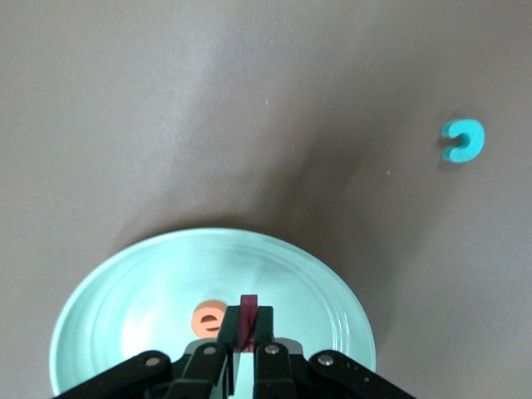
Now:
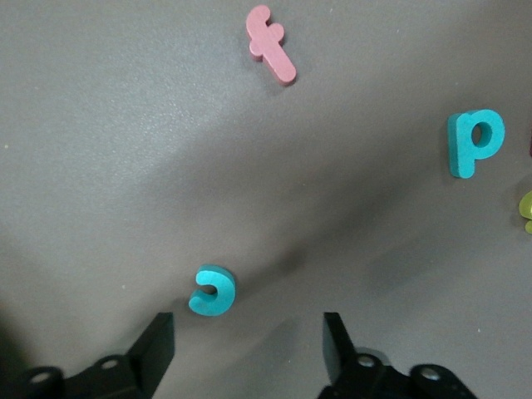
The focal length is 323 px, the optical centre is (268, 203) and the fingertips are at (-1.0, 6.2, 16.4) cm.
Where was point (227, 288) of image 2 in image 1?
[477, 133]
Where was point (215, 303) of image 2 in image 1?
[469, 149]
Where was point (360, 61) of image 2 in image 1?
out of view
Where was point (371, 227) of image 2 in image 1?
out of view
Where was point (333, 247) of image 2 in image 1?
out of view
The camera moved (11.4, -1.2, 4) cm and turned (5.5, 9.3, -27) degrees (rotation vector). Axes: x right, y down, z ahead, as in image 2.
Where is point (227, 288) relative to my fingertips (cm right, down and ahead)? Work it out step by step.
Same point in image 1: (477, 133)
Lens distortion: small
With the camera's turn undone = (477, 133) rotated by (-5.5, -9.3, 27) degrees = (411, 250)
Parallax in x = 411 - 227 = 184 px
Pixels from centre = 411 - 268 = 143 px
Depth = (focal length × move right - pixels from centre × move ahead) / parallax = (323 × 11.4 - 143 × 4) / 184 = (3682.2 - 572) / 184 = 3110.2 / 184 = 16.9 cm
Right of the camera = (x - centre x) × depth / focal length = (227 - 268) × 16.9 / 323 = -2.1 cm
Down from the camera = (y - centre y) × depth / focal length = (288 - 203) × 16.9 / 323 = 4.4 cm
Offset = (right, down, depth) - fingertips = (-2.1, 4.4, 16.9) - (-1.0, 6.2, 16.4) = (-1.1, -1.8, 0.5) cm
Between the fingers? maybe
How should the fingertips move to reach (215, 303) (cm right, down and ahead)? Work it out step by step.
Same point in image 1: (469, 149)
Lens distortion: small
With the camera's turn undone = (469, 149) rotated by (-5.5, -9.3, 27) degrees = (400, 260)
Parallax in x = 400 - 215 = 185 px
Pixels from centre = 400 - 268 = 132 px
Depth = (focal length × move right - pixels from centre × move ahead) / parallax = (323 × 11.4 - 132 × 4) / 185 = (3682.2 - 528) / 185 = 3154.2 / 185 = 17.0 cm
Right of the camera = (x - centre x) × depth / focal length = (215 - 268) × 17.0 / 323 = -2.8 cm
Down from the camera = (y - centre y) × depth / focal length = (303 - 203) × 17.0 / 323 = 5.3 cm
Offset = (right, down, depth) - fingertips = (-2.8, 5.3, 17.0) - (-1.0, 6.2, 16.4) = (-1.8, -0.9, 0.6) cm
Between the fingers? maybe
